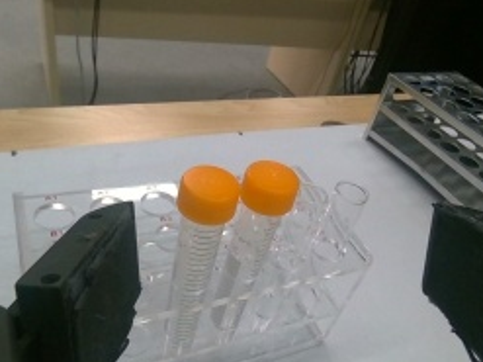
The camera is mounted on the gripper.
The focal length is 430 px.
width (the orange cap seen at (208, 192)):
2.0 centimeters
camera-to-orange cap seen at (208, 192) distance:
14.2 centimeters
